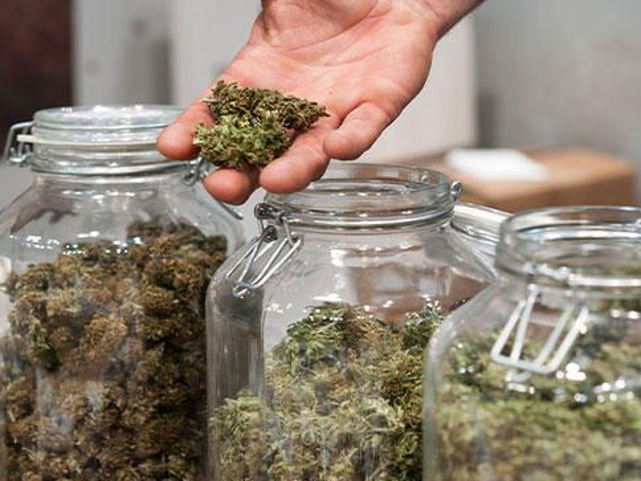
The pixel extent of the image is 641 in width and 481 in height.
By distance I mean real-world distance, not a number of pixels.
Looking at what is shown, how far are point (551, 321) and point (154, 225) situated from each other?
0.51 m

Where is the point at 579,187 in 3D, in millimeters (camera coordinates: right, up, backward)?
(1006, 206, -3590)

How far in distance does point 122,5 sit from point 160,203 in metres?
3.37

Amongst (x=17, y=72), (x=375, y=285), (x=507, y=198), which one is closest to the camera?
(x=375, y=285)

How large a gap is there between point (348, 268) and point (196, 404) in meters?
0.28

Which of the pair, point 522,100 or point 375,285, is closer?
point 375,285

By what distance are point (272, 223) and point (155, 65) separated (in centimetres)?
361

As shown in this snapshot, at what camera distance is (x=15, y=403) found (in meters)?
0.97

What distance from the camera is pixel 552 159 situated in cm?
399

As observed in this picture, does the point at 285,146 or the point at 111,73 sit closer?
the point at 285,146

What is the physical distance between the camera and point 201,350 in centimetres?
97

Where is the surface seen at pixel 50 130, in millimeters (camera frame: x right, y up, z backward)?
(-287, 117, -992)

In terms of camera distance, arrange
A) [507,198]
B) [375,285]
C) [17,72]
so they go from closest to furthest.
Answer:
[375,285], [507,198], [17,72]

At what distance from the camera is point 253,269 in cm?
84

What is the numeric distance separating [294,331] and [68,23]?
359 cm

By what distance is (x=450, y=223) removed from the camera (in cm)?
94

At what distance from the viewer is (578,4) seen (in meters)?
4.18

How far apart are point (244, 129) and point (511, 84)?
3.83 m

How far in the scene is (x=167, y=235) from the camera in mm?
974

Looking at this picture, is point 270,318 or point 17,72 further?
point 17,72

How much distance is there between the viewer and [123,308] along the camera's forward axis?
0.93 m

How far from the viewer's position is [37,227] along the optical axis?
3.24 feet

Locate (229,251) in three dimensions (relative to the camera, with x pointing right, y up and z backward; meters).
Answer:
(-0.10, -0.01, -1.04)
